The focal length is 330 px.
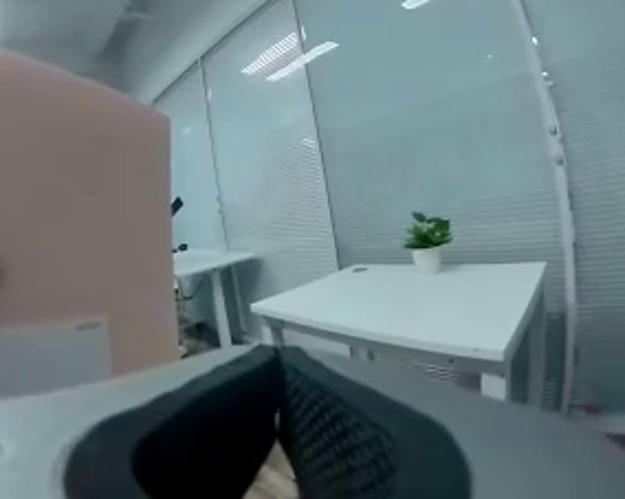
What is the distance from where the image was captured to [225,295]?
2708 mm

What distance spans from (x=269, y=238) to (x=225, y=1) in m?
1.783

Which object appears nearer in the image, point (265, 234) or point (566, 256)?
point (566, 256)

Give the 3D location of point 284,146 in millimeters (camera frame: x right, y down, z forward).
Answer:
(-159, -611, 1898)

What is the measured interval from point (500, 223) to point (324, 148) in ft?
3.074

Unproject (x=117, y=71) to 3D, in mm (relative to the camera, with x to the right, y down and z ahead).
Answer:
(-2595, -2303, 3549)

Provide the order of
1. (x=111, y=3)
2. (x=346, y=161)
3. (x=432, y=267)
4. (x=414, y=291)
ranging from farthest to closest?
(x=111, y=3) → (x=346, y=161) → (x=432, y=267) → (x=414, y=291)

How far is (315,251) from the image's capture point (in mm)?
1913

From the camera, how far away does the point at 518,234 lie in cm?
118.5

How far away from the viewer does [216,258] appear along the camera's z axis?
2.274 metres

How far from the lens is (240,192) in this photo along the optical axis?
2.282 meters

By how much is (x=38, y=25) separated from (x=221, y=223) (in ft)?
10.389

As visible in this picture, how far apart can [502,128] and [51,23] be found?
14.144 ft

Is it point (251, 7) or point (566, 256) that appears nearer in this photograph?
point (566, 256)

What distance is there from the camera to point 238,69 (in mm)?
2048

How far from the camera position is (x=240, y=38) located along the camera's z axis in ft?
6.469

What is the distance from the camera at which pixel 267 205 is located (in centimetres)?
212.4

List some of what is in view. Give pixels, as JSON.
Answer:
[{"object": "box", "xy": [23, 225]}]
